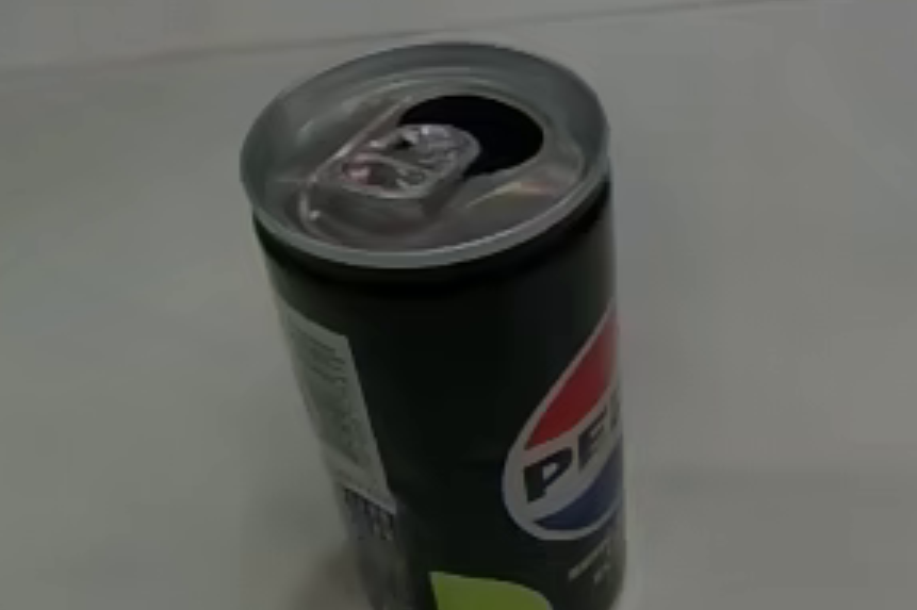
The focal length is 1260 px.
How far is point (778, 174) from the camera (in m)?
0.339
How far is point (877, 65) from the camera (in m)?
0.372
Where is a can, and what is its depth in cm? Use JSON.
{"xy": [442, 359], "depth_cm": 17.4}
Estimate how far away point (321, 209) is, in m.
0.172
